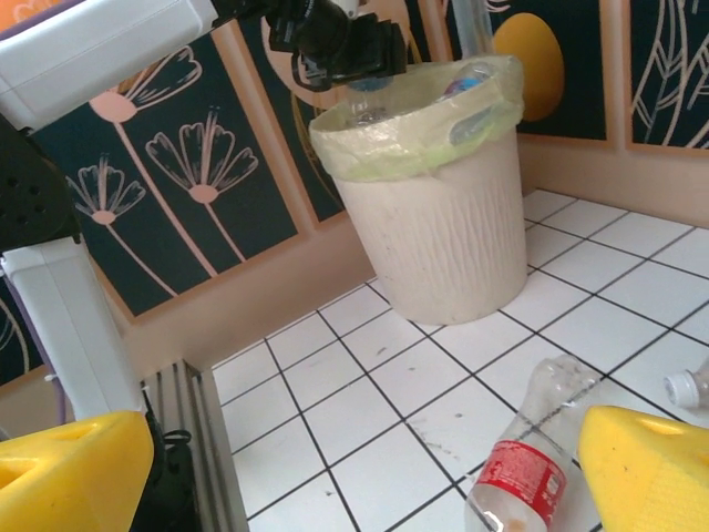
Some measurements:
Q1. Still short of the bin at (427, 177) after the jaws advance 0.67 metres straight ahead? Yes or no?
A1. no

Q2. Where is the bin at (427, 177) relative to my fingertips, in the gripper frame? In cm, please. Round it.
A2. 8 right / 5 down / 41 forward

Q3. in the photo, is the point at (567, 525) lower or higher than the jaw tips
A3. lower

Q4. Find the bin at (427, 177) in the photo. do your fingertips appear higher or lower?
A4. lower

